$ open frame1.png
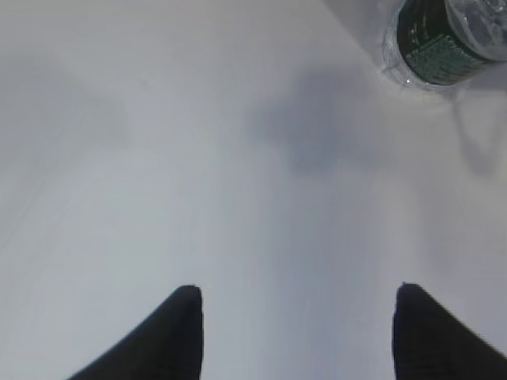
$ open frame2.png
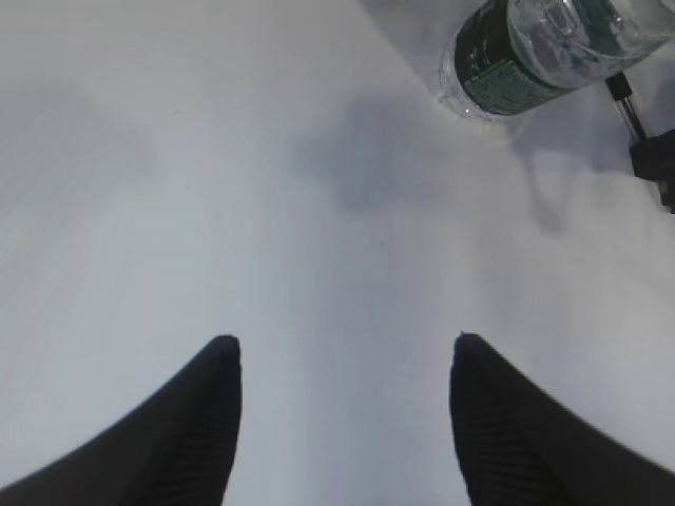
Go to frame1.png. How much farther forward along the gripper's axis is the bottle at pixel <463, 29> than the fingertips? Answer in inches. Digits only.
5.8
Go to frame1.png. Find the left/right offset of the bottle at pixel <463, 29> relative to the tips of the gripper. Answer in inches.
right by 3.2
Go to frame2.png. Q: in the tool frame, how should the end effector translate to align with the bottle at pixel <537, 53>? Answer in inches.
right by 3.3, up by 2.7
